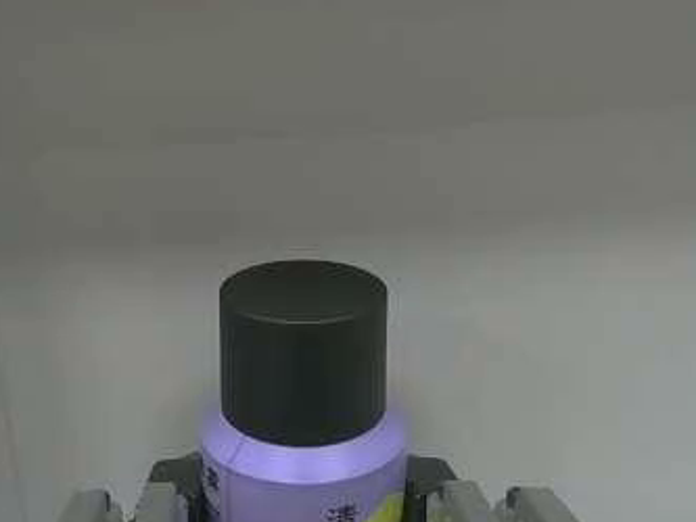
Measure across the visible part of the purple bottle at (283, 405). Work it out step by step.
Actual span ≈ 3.5 cm
Opposite edges: (222, 405), (385, 405)
Span in the image = 385 - 222 = 163 px
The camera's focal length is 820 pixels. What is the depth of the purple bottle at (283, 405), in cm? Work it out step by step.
Depth = focal length · actual span / span in the image = 820 · 3.5 / 163 = 17.6 cm
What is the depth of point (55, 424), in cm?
23.9
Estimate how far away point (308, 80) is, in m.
0.217
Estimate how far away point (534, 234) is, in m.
0.225
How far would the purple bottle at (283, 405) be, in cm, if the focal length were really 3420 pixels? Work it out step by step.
Depth = focal length · actual span / span in the image = 3420 · 3.5 / 163 = 73.4 cm
